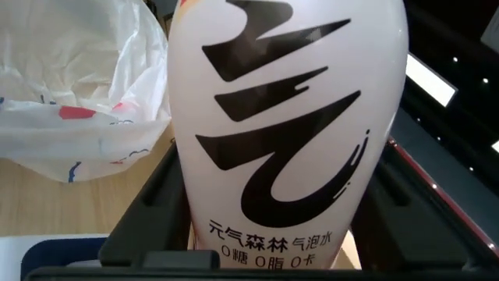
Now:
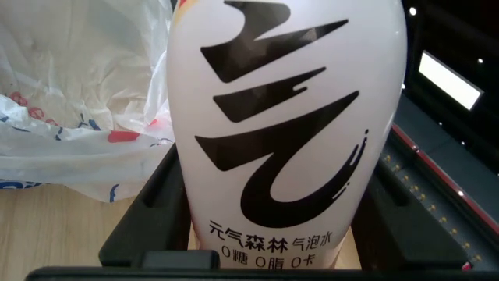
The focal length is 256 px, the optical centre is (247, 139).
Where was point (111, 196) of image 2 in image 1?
[71, 176]
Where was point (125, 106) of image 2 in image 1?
[92, 91]
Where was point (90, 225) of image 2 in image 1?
[46, 204]
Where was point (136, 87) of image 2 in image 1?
[104, 72]
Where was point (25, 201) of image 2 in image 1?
out of view
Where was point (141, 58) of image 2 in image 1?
[109, 42]
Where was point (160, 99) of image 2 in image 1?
[126, 83]
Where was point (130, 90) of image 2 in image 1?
[98, 75]
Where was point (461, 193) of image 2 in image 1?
[435, 187]
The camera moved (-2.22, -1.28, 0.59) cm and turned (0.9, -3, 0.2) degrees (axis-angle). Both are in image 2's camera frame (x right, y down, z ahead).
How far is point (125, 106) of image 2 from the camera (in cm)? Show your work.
In image 1: (92, 91)
Lens distortion: small
With the camera's turn undone = (92, 91) rotated by (-0.9, 3, -0.2) degrees = (110, 97)
Parallax in x = 110 - 125 = -15 px
Pixels from centre = 110 - 247 = -137 px
Depth = (focal length · move right - pixels from centre · move ahead) / parallax = (256 · (-2.22) - (-137) · 0.59) / (-15) = (-568.32 - (-80.83)) / (-15) = -487.49 / (-15) = 32.5 cm
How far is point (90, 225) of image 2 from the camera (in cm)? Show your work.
In image 1: (46, 204)
Lens distortion: small
With the camera's turn undone = (46, 204) rotated by (-0.9, 3, -0.2) degrees = (66, 206)
Parallax in x = 66 - 90 = -24 px
Pixels from centre = 66 - 247 = -181 px
Depth = (focal length · move right - pixels from centre · move ahead) / parallax = (256 · (-2.22) - (-181) · 0.59) / (-24) = (-568.32 - (-106.79)) / (-24) = -461.53 / (-24) = 19.2 cm
